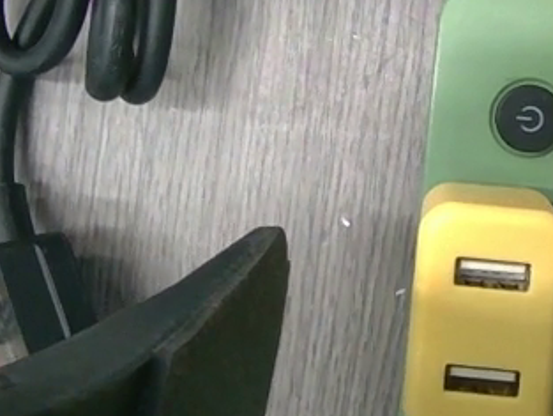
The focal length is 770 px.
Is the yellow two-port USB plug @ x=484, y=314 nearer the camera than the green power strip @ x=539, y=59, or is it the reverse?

the yellow two-port USB plug

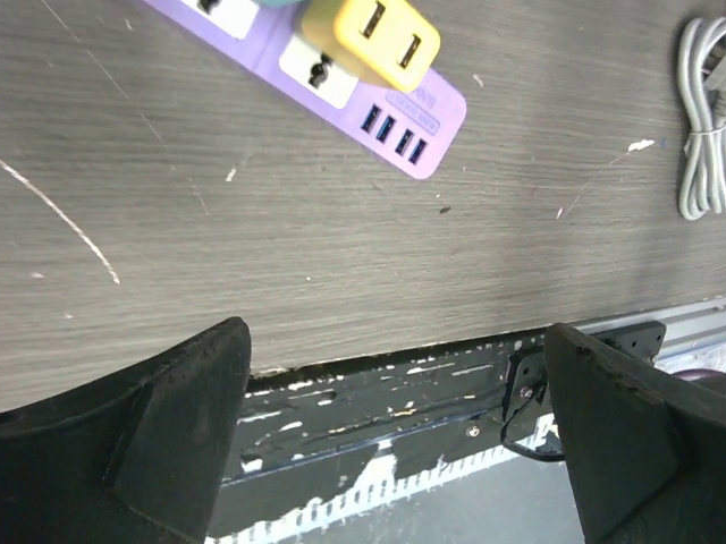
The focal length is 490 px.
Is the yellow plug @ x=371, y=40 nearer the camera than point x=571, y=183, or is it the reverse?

the yellow plug @ x=371, y=40

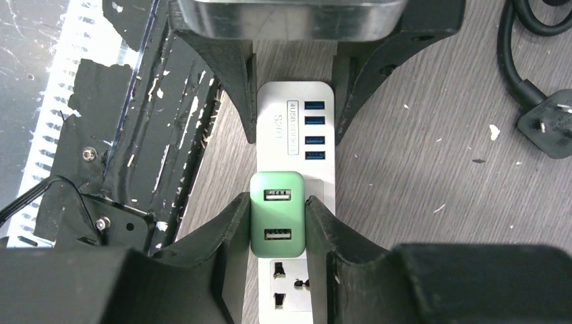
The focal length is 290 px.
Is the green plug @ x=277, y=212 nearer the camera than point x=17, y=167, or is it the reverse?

the green plug @ x=277, y=212

